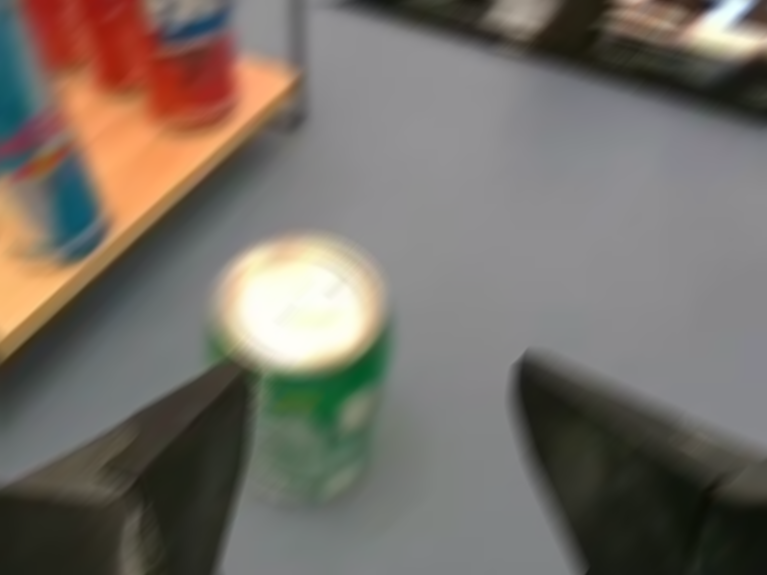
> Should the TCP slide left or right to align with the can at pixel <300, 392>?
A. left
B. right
A.
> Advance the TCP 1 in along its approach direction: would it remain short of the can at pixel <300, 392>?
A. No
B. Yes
B.
